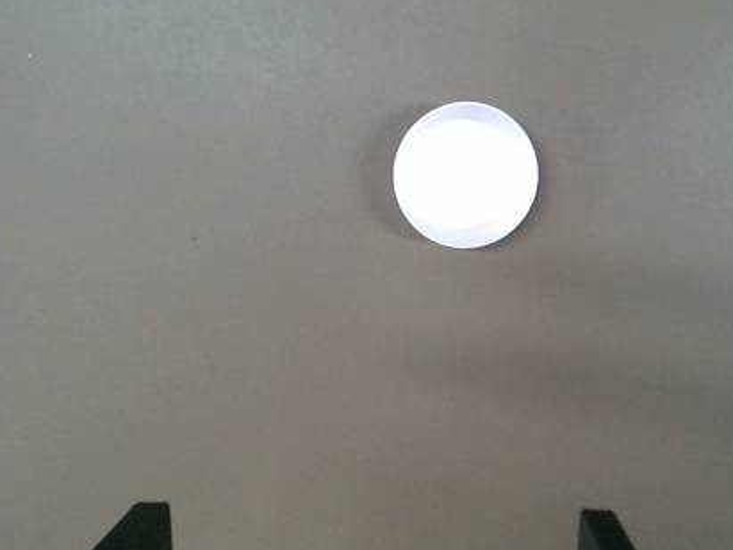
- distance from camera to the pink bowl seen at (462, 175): 0.598 m
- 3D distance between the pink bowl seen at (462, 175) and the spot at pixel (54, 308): 0.398 m
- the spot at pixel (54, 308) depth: 0.666 m
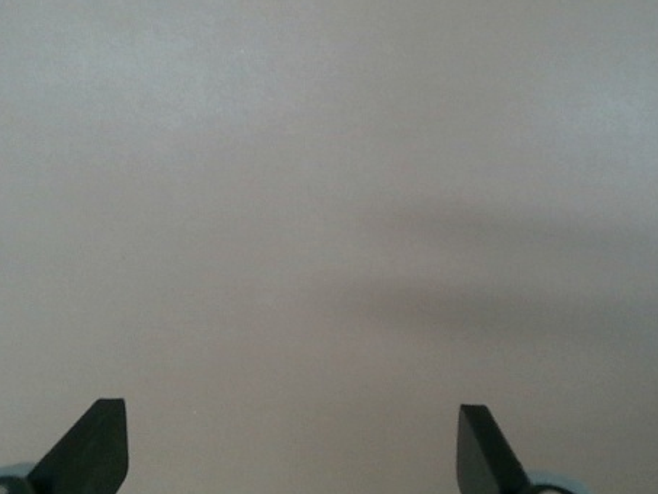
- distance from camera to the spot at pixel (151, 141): 0.599 m
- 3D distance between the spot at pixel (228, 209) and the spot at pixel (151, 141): 0.110 m
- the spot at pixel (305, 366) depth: 0.643 m
